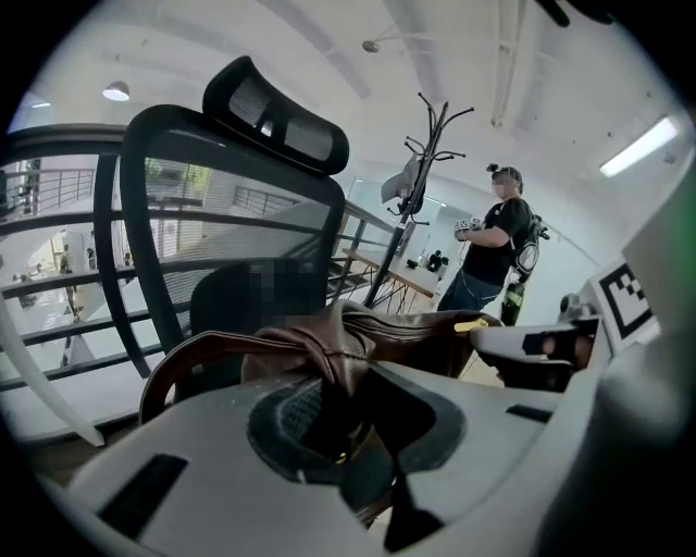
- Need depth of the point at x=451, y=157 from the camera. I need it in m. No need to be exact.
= 0.58
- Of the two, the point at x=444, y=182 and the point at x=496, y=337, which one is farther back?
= point at x=444, y=182
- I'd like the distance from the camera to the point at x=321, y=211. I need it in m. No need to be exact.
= 0.43
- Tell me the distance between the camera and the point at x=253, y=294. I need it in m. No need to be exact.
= 0.31
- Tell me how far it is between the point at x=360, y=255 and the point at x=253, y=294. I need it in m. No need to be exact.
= 0.78
